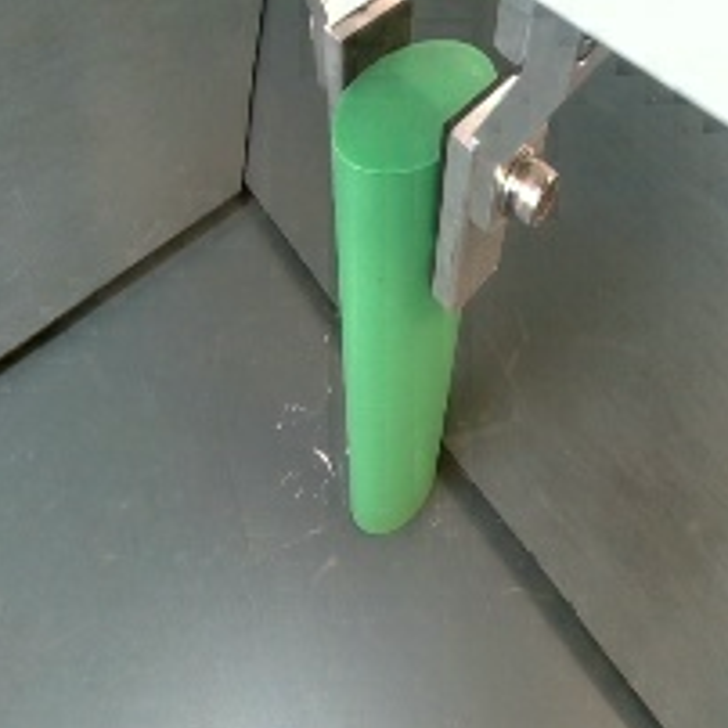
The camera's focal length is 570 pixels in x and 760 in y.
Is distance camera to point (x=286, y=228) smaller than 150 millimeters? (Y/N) N
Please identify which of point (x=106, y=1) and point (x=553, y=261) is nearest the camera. point (x=553, y=261)
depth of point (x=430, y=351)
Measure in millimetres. 169
